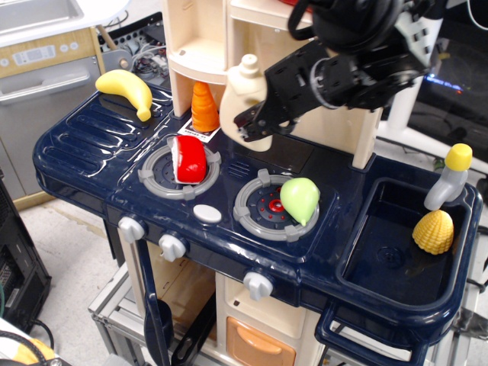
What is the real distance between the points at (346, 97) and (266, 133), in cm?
8.0
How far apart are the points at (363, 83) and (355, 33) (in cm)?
10.0
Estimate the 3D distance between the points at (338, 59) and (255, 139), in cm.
11.0
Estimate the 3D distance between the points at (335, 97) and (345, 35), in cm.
11.8
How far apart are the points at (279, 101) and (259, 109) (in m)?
0.018
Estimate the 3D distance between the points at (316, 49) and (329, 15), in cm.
12.9
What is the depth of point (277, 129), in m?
0.402
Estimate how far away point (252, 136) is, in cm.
42.1
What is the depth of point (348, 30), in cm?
23.6
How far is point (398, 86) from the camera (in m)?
0.314
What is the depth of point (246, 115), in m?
0.407
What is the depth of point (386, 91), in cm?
32.4
